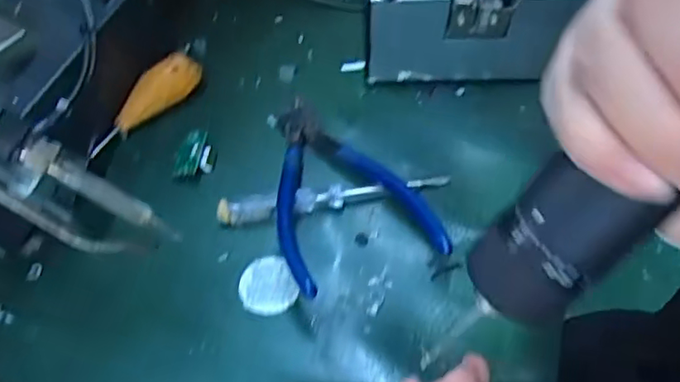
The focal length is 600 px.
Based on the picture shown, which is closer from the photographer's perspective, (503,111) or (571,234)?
(571,234)

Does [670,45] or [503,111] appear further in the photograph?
[503,111]

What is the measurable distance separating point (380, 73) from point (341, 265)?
133 millimetres

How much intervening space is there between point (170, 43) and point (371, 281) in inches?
8.97

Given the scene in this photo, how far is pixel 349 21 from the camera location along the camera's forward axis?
436 millimetres

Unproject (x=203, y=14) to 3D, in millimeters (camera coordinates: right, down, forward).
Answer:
(-99, -129, 439)

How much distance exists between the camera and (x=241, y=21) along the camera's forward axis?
44.2cm

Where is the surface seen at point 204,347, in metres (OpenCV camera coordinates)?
(-0.074, 0.086, 0.329)

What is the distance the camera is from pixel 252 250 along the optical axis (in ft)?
1.169

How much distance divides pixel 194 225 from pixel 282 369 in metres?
0.100

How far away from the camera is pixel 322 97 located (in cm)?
40.5

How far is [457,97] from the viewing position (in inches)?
16.01

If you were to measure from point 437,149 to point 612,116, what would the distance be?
0.246 m

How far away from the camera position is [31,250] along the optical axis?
14.02 inches

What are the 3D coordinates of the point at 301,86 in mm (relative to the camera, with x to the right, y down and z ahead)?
(-26, -71, 410)

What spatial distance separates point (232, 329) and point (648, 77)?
0.255 metres

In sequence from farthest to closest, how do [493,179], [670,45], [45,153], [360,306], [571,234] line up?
[493,179]
[360,306]
[45,153]
[571,234]
[670,45]

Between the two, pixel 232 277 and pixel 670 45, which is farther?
pixel 232 277

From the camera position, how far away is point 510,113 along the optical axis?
40.5 cm

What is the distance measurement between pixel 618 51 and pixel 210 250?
26.4 cm

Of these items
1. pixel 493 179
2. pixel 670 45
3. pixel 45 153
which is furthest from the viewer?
pixel 493 179

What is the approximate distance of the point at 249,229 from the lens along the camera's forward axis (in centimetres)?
36.2

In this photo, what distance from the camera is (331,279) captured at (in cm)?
34.7
